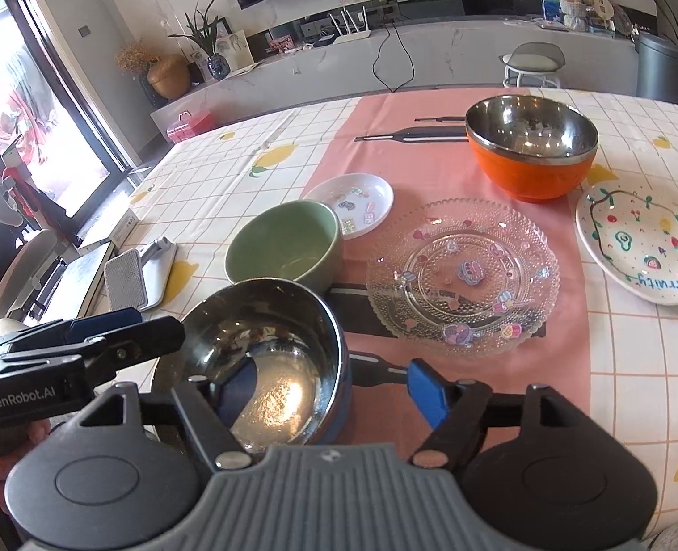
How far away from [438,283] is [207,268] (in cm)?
24.6

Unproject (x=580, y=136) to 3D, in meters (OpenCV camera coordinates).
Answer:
(0.222, -0.130, 0.229)

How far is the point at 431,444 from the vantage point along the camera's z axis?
61 mm

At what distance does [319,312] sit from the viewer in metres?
0.165

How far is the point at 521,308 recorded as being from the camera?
8.23 inches

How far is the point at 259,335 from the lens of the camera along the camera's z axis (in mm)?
192

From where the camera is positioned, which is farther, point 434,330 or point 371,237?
point 371,237

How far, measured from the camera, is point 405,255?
0.892 feet

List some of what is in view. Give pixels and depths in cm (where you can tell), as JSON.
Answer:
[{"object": "orange steel-lined bowl", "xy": [533, 144], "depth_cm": 26.7}, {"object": "clear patterned glass plate", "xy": [464, 274]}, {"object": "tablecloth", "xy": [428, 162], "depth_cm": 35.6}]

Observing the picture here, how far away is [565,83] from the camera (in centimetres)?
114.7

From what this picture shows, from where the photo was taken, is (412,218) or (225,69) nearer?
(412,218)

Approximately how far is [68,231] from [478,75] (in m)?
1.985

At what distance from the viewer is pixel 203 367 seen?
0.185 meters

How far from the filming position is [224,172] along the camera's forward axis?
50.5 cm

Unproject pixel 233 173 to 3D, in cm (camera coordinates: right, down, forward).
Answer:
(-16.3, -16.0, 49.0)

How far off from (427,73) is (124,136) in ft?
7.280

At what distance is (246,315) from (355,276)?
4.51 inches

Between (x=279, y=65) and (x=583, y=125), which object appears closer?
(x=583, y=125)
